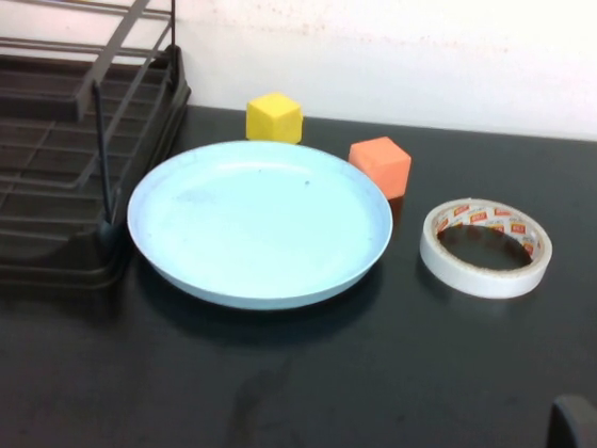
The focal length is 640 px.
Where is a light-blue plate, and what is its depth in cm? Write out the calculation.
Pixel: (249, 224)
Endpoints: (129, 225), (391, 225)
Size in the image = 391 - 129 = 262 px
True size ≈ 19.0 cm
Distance from the camera = focal length * true size / size in the image = 640 * 19.0 / 262 = 46.4 cm
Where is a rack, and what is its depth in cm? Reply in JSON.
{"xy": [75, 133], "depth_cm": 55.6}
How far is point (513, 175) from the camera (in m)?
0.62
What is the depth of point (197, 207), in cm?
50.9
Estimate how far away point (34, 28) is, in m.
0.64
